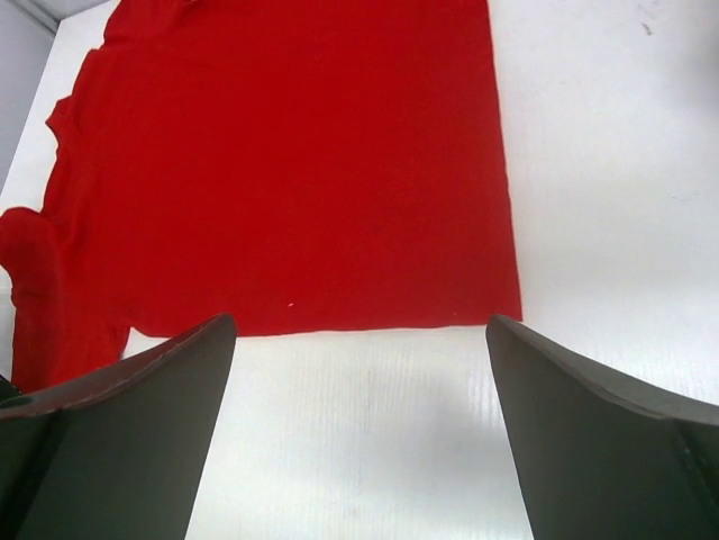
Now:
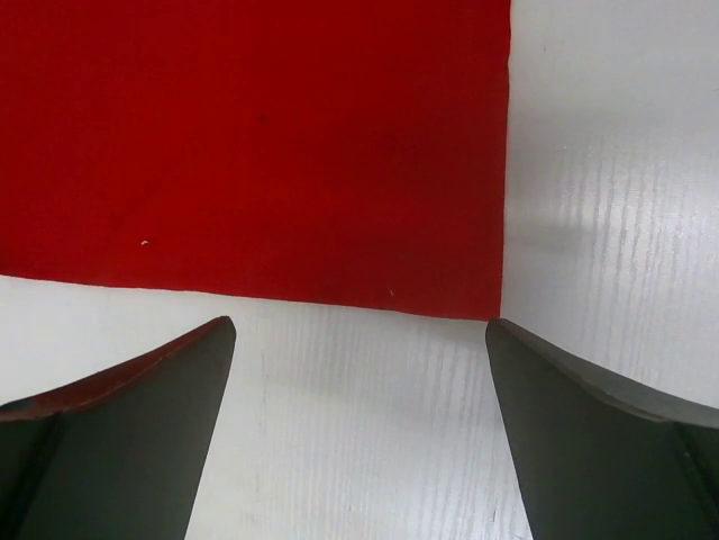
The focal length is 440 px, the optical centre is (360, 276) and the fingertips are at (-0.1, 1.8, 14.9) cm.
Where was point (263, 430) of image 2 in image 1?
[366, 430]
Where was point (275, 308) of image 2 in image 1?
[379, 342]
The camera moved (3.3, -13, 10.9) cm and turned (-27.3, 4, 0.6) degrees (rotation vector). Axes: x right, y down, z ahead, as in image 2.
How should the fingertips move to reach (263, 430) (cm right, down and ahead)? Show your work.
In image 1: (366, 430)
Lens distortion: small
With the camera's turn undone = (366, 430) rotated by (27.3, -4, -0.6) degrees = (336, 214)
Shift in y = 214 - 430 = -216 px
Pixels from centre = 214 - 276 = -62 px
Depth = (focal length · move down - pixels from centre · move ahead) / shift = (440 · (-13) - (-62) · 10.9) / (-216) = (-5720 - (-675.8)) / (-216) = -5044.2 / (-216) = 23.4 cm
Right of the camera = (x - centre x) · depth / focal length = (263 - 360) · 23.4 / 440 = -5.2 cm
Down from the camera = (y - centre y) · depth / focal length = (430 - 276) · 23.4 / 440 = 8.2 cm
From the fingertips = (right, down, depth) - fingertips = (-5.2, 8.2, 23.4) - (-0.1, 1.8, 14.9) = (-5.1, 6.4, 8.5) cm
Is that point where the fingertips would close? no
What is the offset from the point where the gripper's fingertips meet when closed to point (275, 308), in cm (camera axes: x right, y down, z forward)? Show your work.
In image 1: (379, 342)
Lens distortion: small
With the camera's turn undone = (379, 342) rotated by (27.3, -4, -0.6) degrees = (347, 126)
Shift in y = 126 - 308 = -182 px
Pixels from centre = 126 - 276 = -150 px
Depth = (focal length · move down - pixels from centre · move ahead) / shift = (440 · (-13) - (-150) · 10.9) / (-182) = (-5720 - (-1635)) / (-182) = -4085 / (-182) = 22.4 cm
Right of the camera = (x - centre x) · depth / focal length = (275 - 360) · 22.4 / 440 = -4.3 cm
Down from the camera = (y - centre y) · depth / focal length = (308 - 276) · 22.4 / 440 = 1.6 cm
From the fingertips = (right, down, depth) - fingertips = (-4.3, 1.6, 22.4) - (-0.1, 1.8, 14.9) = (-4.2, -0.2, 7.5) cm
Is that point where the fingertips would close? no
